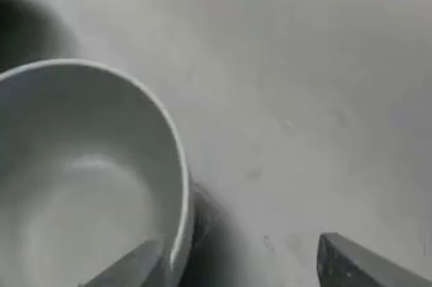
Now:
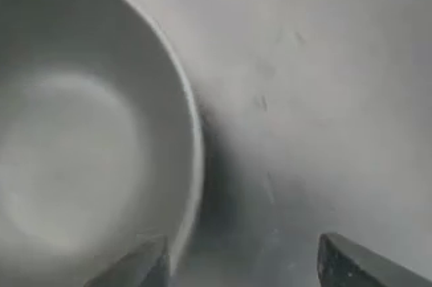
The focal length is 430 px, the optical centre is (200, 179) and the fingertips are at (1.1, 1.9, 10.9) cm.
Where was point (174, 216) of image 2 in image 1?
[172, 227]
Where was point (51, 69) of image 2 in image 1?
[77, 154]
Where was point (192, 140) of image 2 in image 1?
[182, 186]
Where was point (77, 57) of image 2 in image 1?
[98, 139]
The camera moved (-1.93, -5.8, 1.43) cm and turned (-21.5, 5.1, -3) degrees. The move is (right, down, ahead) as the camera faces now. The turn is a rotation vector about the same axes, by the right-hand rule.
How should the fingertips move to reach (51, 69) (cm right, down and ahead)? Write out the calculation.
Match in image 1: (77, 154)
Lens distortion: small
With the camera's turn undone = (77, 154) rotated by (21.5, -5.1, 3) degrees = (25, -33)
Parallax in y = -33 - 69 = -102 px
Pixels from centre = -33 - 179 = -212 px
Depth = (focal length · move down - pixels from centre · move ahead) / parallax = (430 · (-5.8) - (-212) · 1.43) / (-102) = (-2494 - (-303.16)) / (-102) = -2190.84 / (-102) = 21.5 cm
Right of the camera = (x - centre x) · depth / focal length = (51 - 200) · 21.5 / 430 = -7.5 cm
Down from the camera = (y - centre y) · depth / focal length = (69 - 179) · 21.5 / 430 = -5.5 cm
From the fingertips = (right, down, depth) - fingertips = (-7.5, -5.5, 21.5) - (1.1, 1.9, 10.9) = (-8.6, -7.4, 10.6) cm
Between the fingers? no
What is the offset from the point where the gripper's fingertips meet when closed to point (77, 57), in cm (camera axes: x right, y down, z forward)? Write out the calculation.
Match in image 1: (98, 139)
Lens distortion: small
With the camera's turn undone = (98, 139) rotated by (21.5, -5.1, 3) degrees = (48, -50)
Parallax in y = -50 - 57 = -107 px
Pixels from centre = -50 - 179 = -229 px
Depth = (focal length · move down - pixels from centre · move ahead) / parallax = (430 · (-5.8) - (-229) · 1.43) / (-107) = (-2494 - (-327.47)) / (-107) = -2166.53 / (-107) = 20.2 cm
Right of the camera = (x - centre x) · depth / focal length = (77 - 200) · 20.2 / 430 = -5.8 cm
Down from the camera = (y - centre y) · depth / focal length = (57 - 179) · 20.2 / 430 = -5.7 cm
From the fingertips = (right, down, depth) - fingertips = (-5.8, -5.7, 20.2) - (1.1, 1.9, 10.9) = (-6.9, -7.6, 9.3) cm
Between the fingers? no
